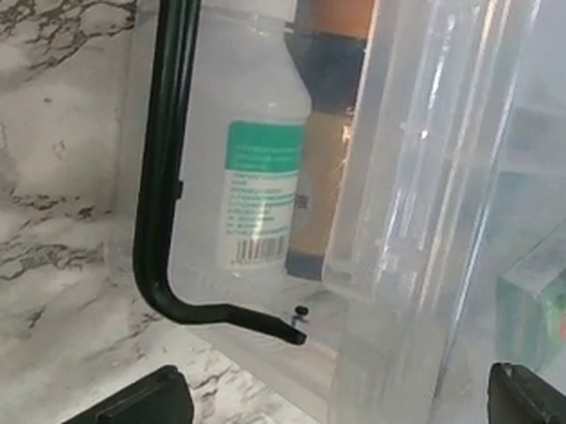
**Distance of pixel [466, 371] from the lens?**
14.7 centimetres

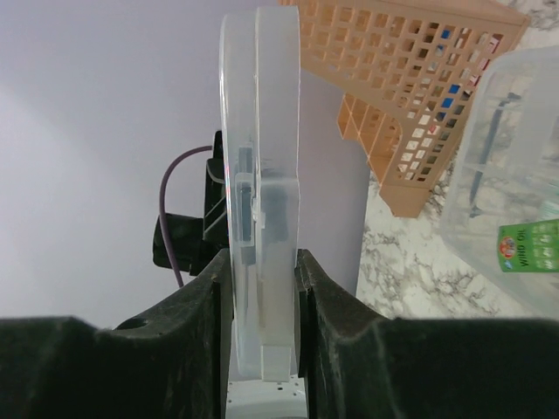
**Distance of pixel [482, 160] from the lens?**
26.2 centimetres

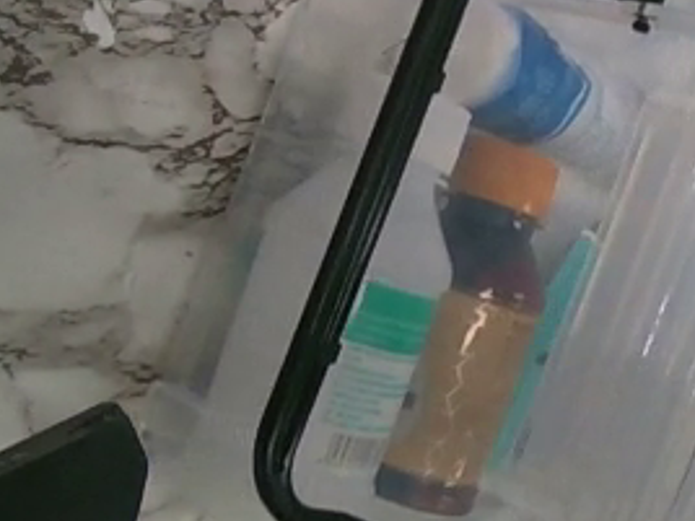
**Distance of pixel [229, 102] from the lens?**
23.9 centimetres

